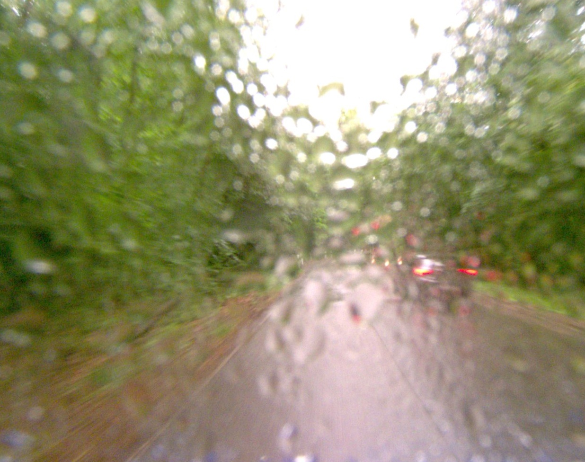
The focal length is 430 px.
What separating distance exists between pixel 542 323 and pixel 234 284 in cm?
1361

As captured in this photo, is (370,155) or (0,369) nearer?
(0,369)

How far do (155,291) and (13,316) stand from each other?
18.3 feet

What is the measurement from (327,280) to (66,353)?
1579cm

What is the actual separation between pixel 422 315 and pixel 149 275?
8038 mm

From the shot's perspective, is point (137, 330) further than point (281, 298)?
No

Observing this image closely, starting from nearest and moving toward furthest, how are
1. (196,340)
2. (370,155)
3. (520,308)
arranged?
(196,340) < (520,308) < (370,155)

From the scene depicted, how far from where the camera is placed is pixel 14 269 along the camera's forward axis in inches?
298

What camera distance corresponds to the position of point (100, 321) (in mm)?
8716

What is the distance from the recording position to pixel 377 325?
30.7ft

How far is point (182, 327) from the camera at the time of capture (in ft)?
35.2

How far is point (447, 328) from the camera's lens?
29.0 ft

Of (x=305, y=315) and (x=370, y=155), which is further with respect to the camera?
(x=370, y=155)

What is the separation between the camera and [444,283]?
34.4 ft

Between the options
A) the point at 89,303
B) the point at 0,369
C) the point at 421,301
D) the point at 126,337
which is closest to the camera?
the point at 0,369

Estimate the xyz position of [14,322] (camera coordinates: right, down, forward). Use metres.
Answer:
(-4.18, 1.40, 6.89)

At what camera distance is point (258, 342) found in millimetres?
8038

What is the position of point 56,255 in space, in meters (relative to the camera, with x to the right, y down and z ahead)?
(-4.57, 0.51, 8.89)

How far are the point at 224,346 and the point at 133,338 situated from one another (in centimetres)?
222

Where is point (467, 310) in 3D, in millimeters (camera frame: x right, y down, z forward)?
(4822, 2177, 11279)

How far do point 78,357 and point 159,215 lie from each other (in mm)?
12875

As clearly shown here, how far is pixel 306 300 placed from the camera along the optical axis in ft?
45.8

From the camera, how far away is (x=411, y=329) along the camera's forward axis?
8762mm
